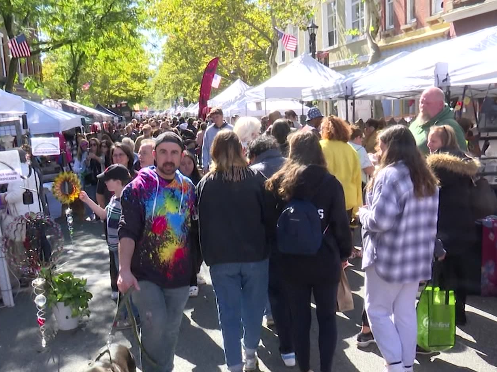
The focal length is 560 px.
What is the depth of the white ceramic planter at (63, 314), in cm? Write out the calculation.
Edge pixels: (63, 302), (63, 330)
Actual size ≈ 26.9 cm
Size in pixels = 330 − 302 = 28 px
Depth = focal length × actual size ÷ size in pixels = 560 × 26.9 ÷ 28 = 538.0 cm
